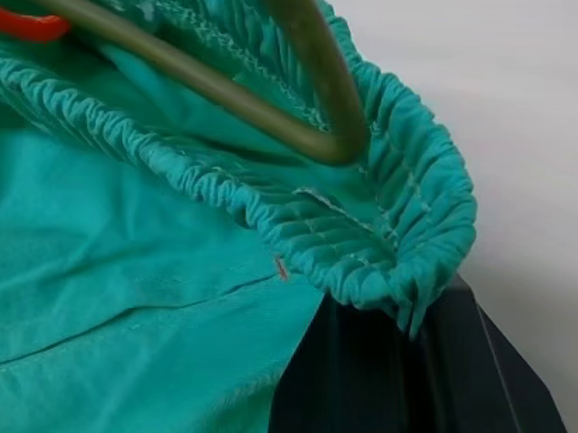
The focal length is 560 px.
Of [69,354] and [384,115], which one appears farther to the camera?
[69,354]

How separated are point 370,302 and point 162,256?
6.3cm

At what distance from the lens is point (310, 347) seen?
6.6 centimetres

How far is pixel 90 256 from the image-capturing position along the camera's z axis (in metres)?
0.124

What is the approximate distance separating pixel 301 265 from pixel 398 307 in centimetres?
1.4

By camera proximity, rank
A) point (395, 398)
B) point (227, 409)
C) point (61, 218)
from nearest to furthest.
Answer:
point (395, 398)
point (227, 409)
point (61, 218)

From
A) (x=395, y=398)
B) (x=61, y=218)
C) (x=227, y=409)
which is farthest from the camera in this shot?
(x=61, y=218)

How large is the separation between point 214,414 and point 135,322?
2.8 centimetres

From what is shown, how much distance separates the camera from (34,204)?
0.129 m

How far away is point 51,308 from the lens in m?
0.122

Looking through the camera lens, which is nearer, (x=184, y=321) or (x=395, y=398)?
(x=395, y=398)

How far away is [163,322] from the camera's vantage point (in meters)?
0.112

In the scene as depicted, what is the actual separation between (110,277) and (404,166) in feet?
0.237

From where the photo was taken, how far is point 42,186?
0.129m

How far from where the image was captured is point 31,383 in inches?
4.55

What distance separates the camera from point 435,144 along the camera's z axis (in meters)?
0.076

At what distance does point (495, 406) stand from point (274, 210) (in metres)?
0.039

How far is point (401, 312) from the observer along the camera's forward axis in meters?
0.068

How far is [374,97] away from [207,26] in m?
0.033

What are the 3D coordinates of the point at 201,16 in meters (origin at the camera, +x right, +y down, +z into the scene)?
(-0.014, -0.033, 0.094)

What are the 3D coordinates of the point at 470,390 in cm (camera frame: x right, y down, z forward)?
(2.1, 2.0, 6.1)

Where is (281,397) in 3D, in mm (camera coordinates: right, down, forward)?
(-1, 21, 64)

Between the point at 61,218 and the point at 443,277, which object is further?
the point at 61,218
